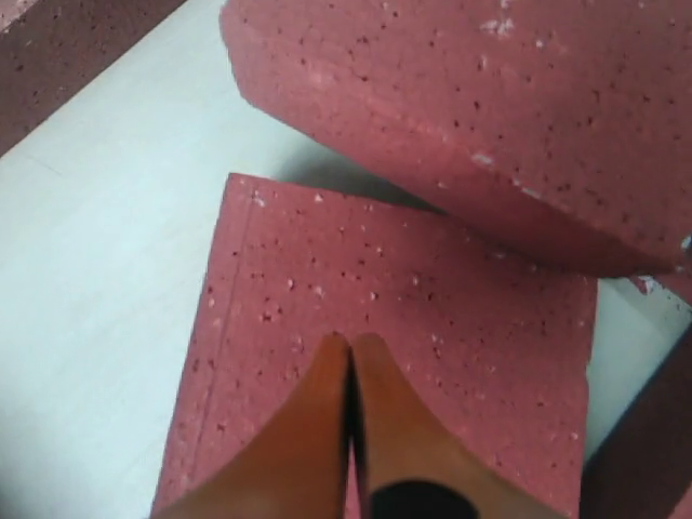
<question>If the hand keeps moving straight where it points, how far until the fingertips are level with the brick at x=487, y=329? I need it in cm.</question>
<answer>4.2cm</answer>
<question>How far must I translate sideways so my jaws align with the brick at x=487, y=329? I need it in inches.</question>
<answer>1.7in right</answer>
